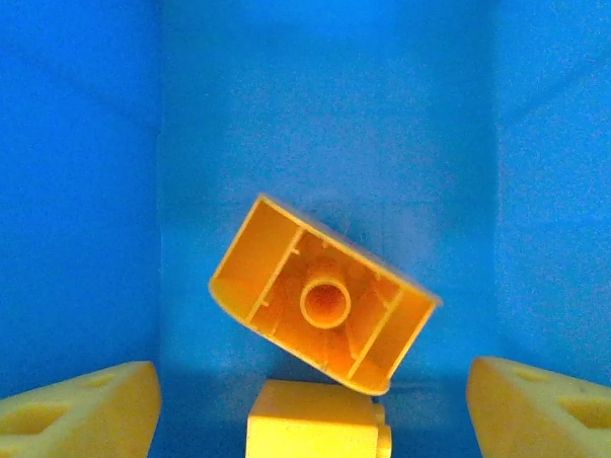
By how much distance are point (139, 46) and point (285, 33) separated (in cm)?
5.3

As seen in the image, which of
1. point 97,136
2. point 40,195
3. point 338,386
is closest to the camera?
point 40,195

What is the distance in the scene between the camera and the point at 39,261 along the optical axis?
0.097 metres

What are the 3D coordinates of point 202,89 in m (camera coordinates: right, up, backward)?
(-0.039, 0.053, -0.151)

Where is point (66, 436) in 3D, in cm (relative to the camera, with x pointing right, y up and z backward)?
(-3.7, -3.2, -6.1)

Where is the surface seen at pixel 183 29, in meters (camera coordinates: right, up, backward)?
(-0.047, 0.077, -0.152)

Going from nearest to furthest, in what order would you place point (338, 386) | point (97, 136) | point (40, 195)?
point (40, 195), point (97, 136), point (338, 386)

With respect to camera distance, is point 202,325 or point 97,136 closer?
point 97,136

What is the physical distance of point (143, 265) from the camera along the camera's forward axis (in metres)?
0.141

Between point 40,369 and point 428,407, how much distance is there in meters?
0.123

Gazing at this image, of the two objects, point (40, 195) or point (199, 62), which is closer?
point (40, 195)

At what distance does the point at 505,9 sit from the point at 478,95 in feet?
0.094

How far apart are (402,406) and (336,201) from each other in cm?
7.9

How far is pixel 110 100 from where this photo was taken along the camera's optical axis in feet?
0.410

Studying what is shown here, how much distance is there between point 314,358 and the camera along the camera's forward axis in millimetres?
102

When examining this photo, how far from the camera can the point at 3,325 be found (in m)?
0.087

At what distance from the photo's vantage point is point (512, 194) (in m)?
0.131

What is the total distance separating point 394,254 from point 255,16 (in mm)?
104

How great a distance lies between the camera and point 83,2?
4.46 inches

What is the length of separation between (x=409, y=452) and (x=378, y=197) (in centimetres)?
9.4

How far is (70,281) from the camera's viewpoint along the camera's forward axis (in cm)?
10.7

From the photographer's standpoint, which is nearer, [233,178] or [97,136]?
[97,136]

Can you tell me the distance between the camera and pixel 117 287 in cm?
12.6
